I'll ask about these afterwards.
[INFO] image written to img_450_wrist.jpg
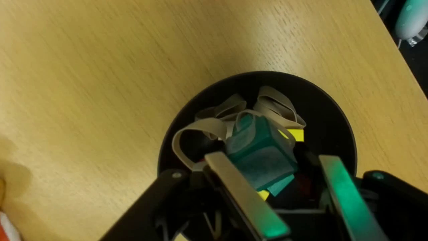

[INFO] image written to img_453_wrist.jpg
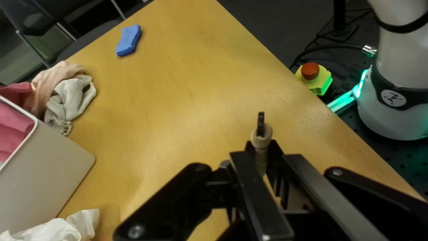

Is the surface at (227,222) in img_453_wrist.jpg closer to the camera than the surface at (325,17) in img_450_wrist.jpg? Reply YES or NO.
NO
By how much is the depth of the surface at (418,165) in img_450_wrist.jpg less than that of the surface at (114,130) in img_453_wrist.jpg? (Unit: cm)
33 cm
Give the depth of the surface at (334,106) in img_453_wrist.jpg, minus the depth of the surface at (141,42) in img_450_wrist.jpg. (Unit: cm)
30 cm
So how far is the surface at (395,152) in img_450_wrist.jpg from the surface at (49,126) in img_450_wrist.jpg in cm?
39 cm
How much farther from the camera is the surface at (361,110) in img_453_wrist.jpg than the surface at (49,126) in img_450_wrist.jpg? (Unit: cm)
24 cm
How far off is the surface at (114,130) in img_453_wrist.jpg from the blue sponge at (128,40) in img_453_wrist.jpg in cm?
32 cm
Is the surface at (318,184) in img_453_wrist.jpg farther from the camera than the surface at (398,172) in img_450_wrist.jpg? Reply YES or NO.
NO
